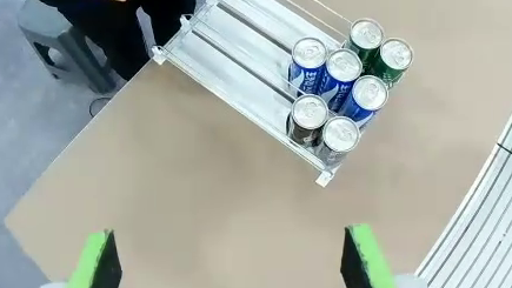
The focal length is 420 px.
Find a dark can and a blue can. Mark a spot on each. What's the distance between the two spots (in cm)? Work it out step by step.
Dark can: pixel (308, 113), depth ≈ 58.6 cm
Blue can: pixel (308, 51), depth ≈ 60.0 cm
Difference in the image plane ≈ 8.9 cm
Depth difference = 60.0 - 58.6 = 1.4 cm
Distance = sqrt(difference in the image plane^2 + depth difference^2) = sqrt(8.9^2 + 1.4^2) = 9.0 cm
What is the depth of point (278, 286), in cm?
62.4
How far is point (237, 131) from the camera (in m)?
0.71
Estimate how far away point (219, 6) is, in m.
0.79
